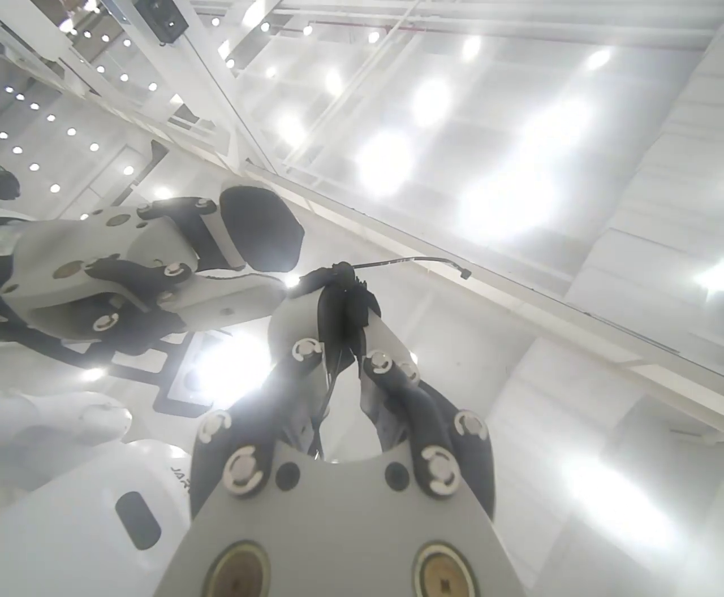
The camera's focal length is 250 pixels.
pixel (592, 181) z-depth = 8.6 feet
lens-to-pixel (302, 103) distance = 13.5 feet
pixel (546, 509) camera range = 6.8 feet
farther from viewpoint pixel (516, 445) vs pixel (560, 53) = pixel (560, 53)
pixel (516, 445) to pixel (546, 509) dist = 1.5 feet
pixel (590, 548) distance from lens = 6.4 feet
